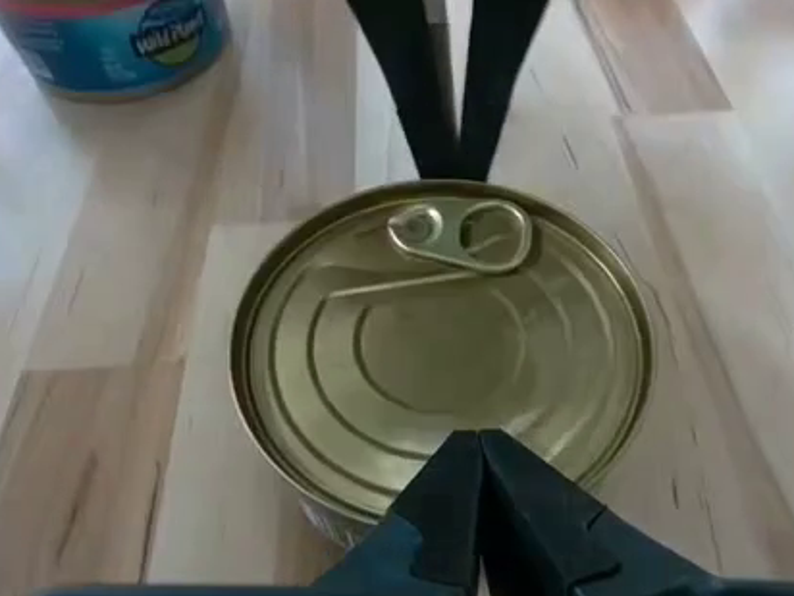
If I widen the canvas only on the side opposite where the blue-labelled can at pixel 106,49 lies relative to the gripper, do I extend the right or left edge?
Right
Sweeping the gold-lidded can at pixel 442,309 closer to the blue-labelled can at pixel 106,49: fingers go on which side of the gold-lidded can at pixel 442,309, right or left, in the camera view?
Right
